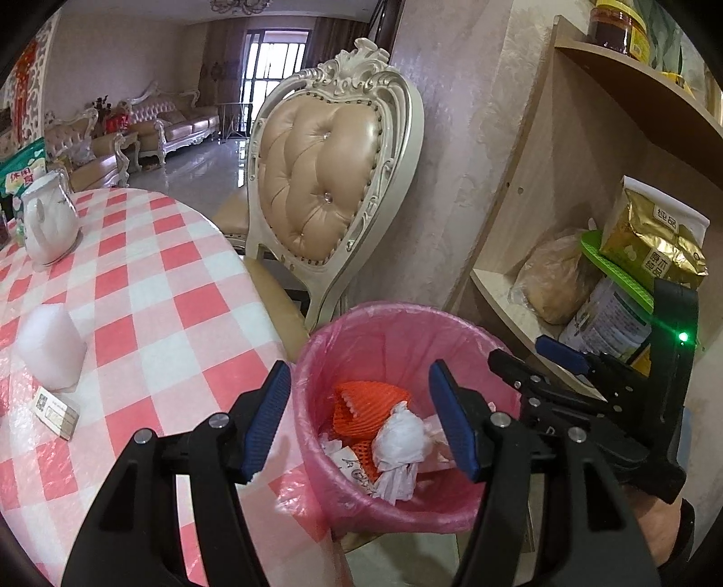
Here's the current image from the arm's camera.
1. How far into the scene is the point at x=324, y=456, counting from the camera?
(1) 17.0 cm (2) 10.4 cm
1
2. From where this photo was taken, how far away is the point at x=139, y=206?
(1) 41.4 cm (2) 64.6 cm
1
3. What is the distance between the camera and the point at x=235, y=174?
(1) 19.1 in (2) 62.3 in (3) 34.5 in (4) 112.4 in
4
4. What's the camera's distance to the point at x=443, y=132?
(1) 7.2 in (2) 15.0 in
2
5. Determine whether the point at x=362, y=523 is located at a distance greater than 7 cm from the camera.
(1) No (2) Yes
2
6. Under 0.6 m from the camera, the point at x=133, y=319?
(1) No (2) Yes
2
